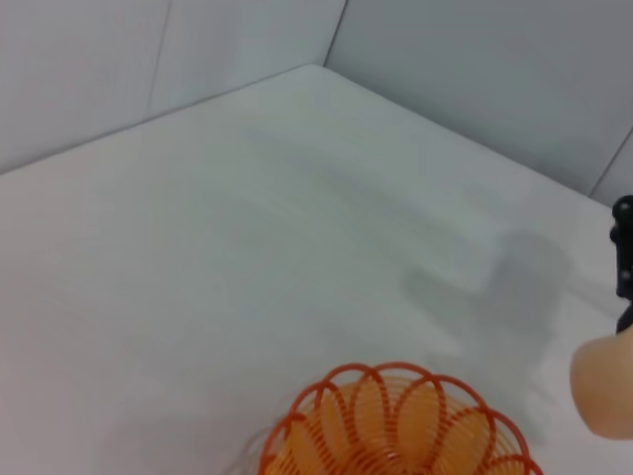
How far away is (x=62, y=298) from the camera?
1.307ft

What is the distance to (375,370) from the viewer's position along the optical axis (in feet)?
1.214

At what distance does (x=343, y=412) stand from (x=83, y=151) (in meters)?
0.310

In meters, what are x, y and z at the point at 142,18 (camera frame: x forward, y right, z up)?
(0.524, -0.135, 0.170)

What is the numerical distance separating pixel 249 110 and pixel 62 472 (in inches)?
18.32

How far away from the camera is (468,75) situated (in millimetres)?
853

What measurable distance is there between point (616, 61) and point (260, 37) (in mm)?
409

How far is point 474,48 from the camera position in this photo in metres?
0.838

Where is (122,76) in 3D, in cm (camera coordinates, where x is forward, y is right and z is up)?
(54.0, -15.5, 12.9)

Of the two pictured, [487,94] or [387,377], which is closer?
[387,377]

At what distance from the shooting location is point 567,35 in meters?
0.794

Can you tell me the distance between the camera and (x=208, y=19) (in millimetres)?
609

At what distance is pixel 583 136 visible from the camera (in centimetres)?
83.1

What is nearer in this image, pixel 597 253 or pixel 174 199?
pixel 174 199

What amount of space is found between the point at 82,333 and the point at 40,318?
0.98 inches

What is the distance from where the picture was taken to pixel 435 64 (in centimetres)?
86.4

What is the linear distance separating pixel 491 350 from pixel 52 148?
36.4cm

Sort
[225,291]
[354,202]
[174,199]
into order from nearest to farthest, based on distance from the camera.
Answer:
[225,291], [174,199], [354,202]

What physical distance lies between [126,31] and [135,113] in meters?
0.084

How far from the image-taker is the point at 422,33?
855mm

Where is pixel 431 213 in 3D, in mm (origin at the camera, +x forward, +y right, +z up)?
(659, 112, 24)

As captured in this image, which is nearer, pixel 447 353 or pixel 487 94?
pixel 447 353

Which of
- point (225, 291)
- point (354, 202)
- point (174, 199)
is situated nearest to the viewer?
point (225, 291)
